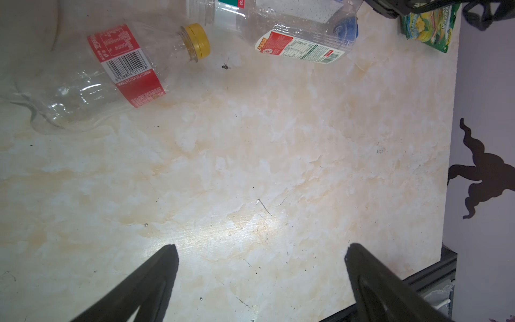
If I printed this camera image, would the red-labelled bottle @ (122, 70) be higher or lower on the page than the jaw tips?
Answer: Higher.
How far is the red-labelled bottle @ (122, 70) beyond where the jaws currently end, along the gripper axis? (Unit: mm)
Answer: 100 mm.
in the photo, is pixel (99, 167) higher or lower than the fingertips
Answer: Higher.
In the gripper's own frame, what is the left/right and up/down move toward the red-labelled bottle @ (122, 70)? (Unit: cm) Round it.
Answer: Left by 11 cm and up by 8 cm.
